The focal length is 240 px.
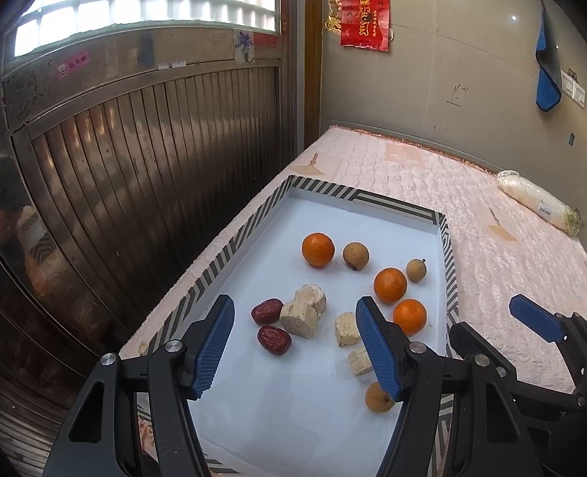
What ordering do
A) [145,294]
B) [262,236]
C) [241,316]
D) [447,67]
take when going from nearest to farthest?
[241,316], [262,236], [145,294], [447,67]

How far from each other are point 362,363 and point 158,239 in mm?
354

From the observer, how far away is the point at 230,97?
0.410 metres

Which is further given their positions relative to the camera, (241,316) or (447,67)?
(447,67)

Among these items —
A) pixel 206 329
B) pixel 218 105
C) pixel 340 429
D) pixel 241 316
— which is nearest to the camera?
pixel 206 329

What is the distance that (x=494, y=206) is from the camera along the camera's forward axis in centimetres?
36.7

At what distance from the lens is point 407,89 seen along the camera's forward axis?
1.957ft

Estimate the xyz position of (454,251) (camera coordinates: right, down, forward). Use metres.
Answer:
(0.218, 0.016, 0.266)

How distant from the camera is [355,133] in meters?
0.611

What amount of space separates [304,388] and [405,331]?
0.312 feet

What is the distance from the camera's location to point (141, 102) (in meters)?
0.238

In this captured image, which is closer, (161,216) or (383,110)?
(161,216)

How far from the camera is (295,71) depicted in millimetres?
601

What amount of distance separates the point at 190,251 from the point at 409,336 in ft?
1.354

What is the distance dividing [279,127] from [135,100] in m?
0.471

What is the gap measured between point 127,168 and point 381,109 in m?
0.756

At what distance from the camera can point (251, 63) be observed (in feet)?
1.350

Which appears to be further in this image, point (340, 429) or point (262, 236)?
point (262, 236)

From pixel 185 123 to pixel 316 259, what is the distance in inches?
12.29

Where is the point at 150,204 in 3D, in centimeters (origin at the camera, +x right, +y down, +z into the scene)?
(-22.2, -5.4, 32.0)

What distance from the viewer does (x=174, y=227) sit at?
385 mm

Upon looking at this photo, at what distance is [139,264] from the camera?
319mm

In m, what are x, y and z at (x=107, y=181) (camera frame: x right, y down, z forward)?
(-0.242, -0.076, 0.233)
